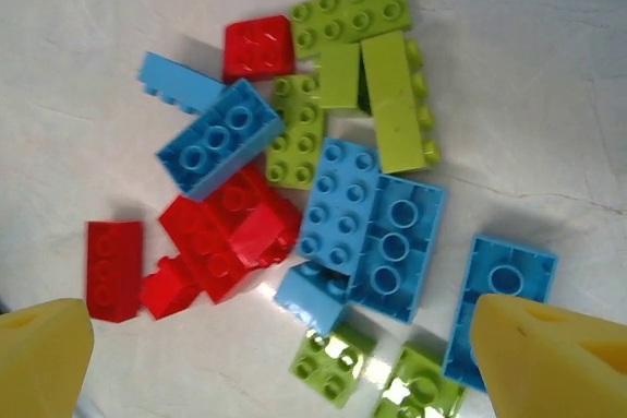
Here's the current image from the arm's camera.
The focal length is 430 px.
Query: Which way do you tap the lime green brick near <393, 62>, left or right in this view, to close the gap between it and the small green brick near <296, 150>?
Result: left
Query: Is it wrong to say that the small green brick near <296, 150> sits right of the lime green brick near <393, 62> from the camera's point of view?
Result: yes
